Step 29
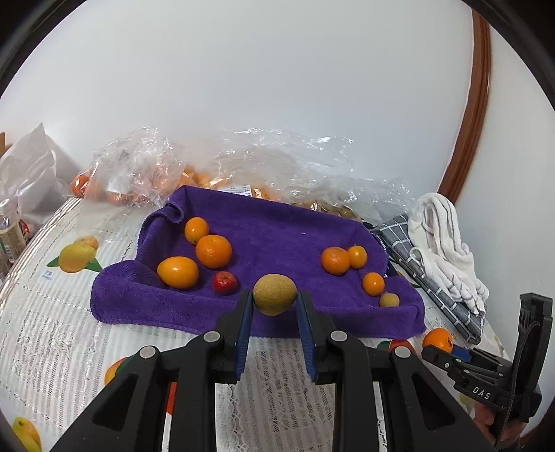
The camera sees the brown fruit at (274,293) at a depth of 4.5 in.
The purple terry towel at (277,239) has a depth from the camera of 12.3 in.
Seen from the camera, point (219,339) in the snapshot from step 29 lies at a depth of 2.9 in.
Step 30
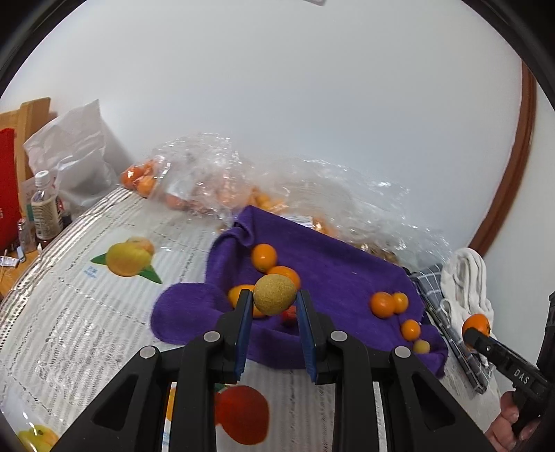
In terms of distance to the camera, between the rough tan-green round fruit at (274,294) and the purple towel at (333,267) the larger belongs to the purple towel.
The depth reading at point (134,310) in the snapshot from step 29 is 5.7 in.
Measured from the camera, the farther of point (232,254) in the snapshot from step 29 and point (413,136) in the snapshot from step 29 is point (413,136) in the snapshot from step 29.
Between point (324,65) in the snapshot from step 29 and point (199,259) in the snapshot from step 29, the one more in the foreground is point (199,259) in the snapshot from step 29.
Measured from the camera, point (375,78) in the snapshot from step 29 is 13.3 in away.
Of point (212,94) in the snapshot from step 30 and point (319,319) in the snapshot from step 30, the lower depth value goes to point (319,319) in the snapshot from step 30.
